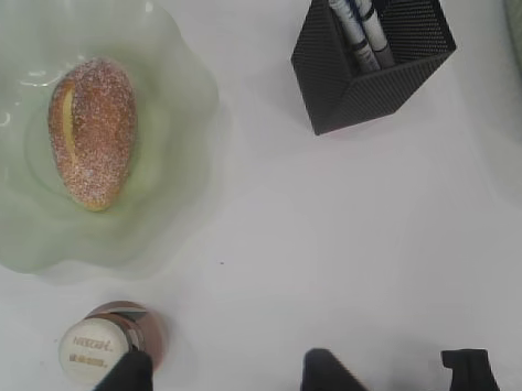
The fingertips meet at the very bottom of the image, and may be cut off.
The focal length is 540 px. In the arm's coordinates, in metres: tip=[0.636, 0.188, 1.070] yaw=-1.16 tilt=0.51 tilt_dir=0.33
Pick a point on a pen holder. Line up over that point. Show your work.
Pen holder: pixel (342, 96)
Where the gripper would land: (204, 343)
Gap right in the picture ≈ 0.092 m
Gap up in the picture ≈ 0.171 m
Picture right, in the arm's axes = (cos(yaw), sin(yaw)) = (cos(-1.16), sin(-1.16)) = (0.399, -0.917)
Picture up, in the arm's axes = (-sin(yaw), cos(yaw)) = (0.917, 0.399)
Move = gap right × picture right + gap up × picture up = 0.092 × (0.399, -0.917) + 0.171 × (0.917, 0.399) = (0.194, -0.016) m
Target = tip + move = (0.636, 0.188) + (0.194, -0.016) = (0.830, 0.172) m
Length of the move = √(0.194² + (-0.016)²) = 0.195 m
Lined up before the move (within 0.02 m)? 0.195 ≥ 0.02, so no
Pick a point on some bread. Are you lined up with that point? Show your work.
Bread: pixel (92, 120)
Where the gripper would land: (204, 343)
Gap right in the picture ≈ -0.081 m
Gap up in the picture ≈ 0.156 m
Picture right, in the arm's axes = (cos(yaw), sin(yaw)) = (cos(-1.16), sin(-1.16)) = (0.399, -0.917)
Picture up, in the arm's axes = (-sin(yaw), cos(yaw)) = (0.917, 0.399)
Move = gap right × picture right + gap up × picture up = -0.081 × (0.399, -0.917) + 0.156 × (0.917, 0.399) = (0.111, 0.137) m
Target = tip + move = (0.636, 0.188) + (0.111, 0.137) = (0.747, 0.325) m
Length of the move = √(0.111² + 0.137²) = 0.176 m
Lined up (within 0.02 m)? 0.176 ≥ 0.02, so no
